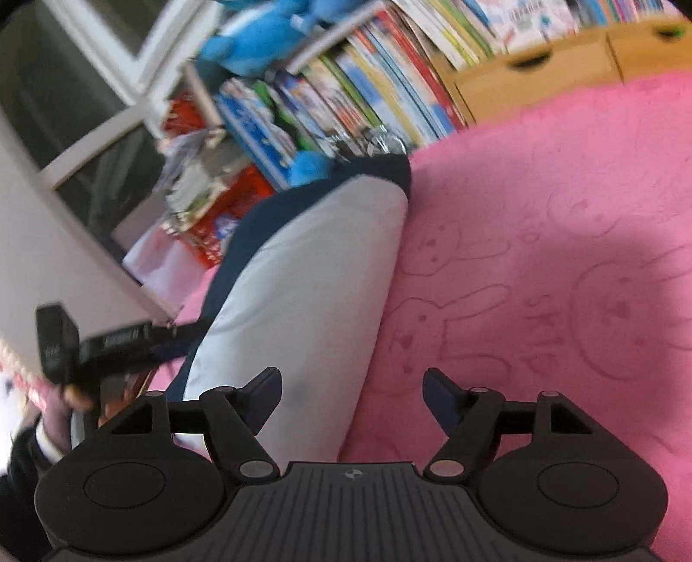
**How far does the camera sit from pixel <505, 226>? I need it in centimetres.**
22.9 centimetres

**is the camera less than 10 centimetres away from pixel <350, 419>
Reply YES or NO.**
NO

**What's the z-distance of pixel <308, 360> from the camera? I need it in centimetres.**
18.3 centimetres

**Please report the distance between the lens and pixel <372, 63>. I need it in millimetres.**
397 millimetres

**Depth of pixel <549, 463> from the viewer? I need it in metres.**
0.053 metres

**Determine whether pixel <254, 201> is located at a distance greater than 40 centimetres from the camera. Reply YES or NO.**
YES

